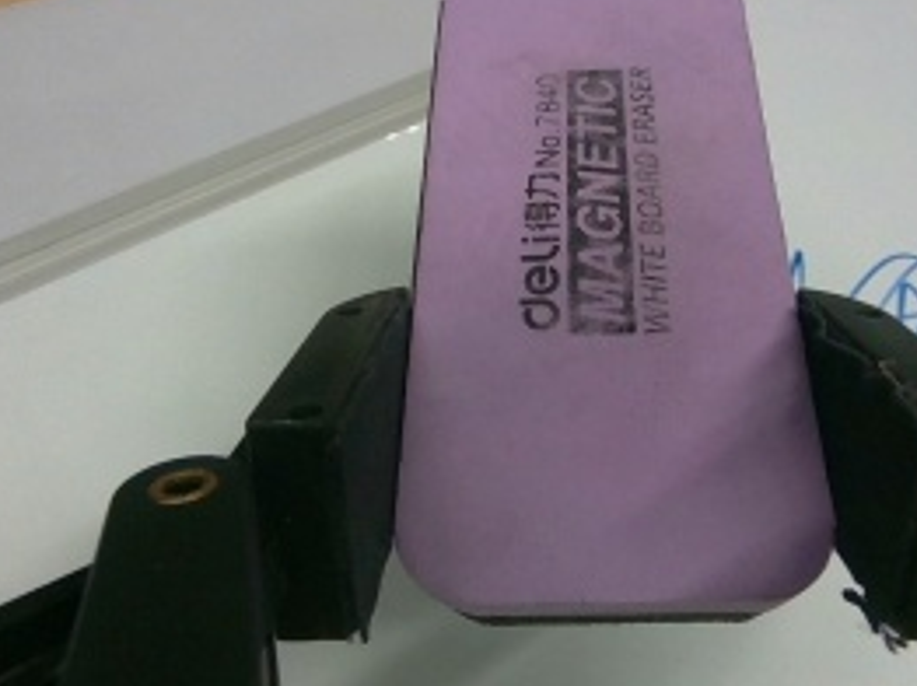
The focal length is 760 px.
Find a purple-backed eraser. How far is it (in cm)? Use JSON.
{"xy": [614, 484], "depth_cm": 8.3}
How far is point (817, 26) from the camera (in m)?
0.275
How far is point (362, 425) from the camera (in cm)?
7.4
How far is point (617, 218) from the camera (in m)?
0.096
